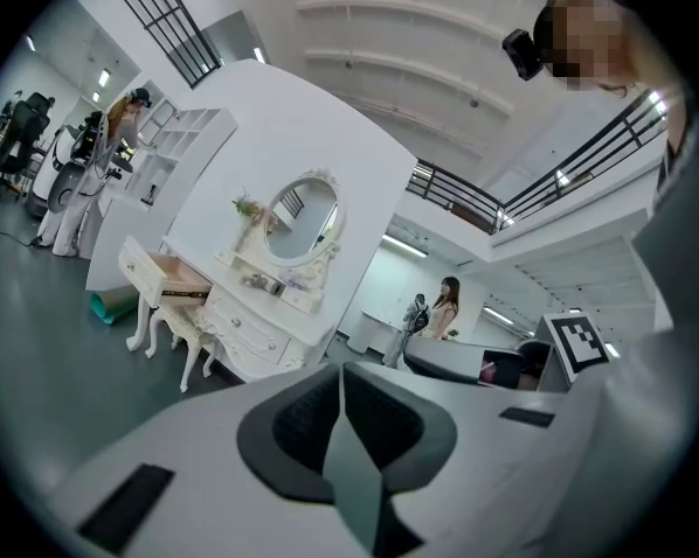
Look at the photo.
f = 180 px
[request] What's the distance from my viewpoint to the surface at (477,140)?
[reply] roughly 10.6 feet
[request] Estimate depth: the surface at (429,267).
[reply] roughly 12.0 feet
[request] Is the surface at (362,337) farther from the camera than the surface at (251,210)? Reply YES or NO.
[reply] YES
[request] Is the surface at (355,325) farther from the camera than the surface at (255,192)? Reply YES or NO.
[reply] YES
[request] distance from camera to the surface at (449,237)?
[reply] roughly 8.0 feet
[request] Report the point-to-point distance between the surface at (362,337) and the surface at (255,192).
[reply] roughly 9.8 feet
[request] what's the real distance the surface at (429,267) to the surface at (449,237)
[reply] roughly 4.2 feet
